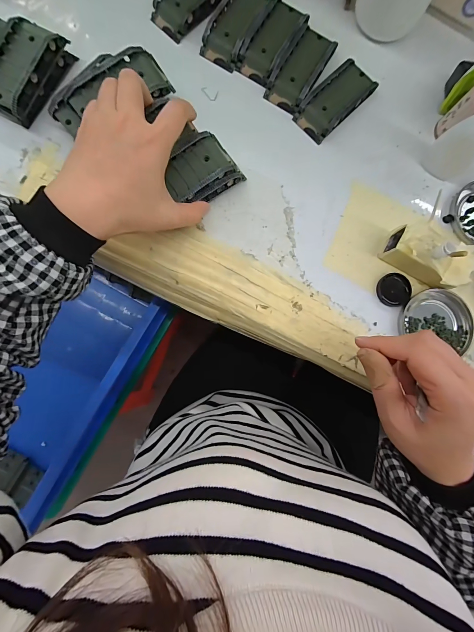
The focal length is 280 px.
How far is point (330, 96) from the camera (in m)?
0.302
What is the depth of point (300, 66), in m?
0.301
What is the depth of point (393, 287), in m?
0.297
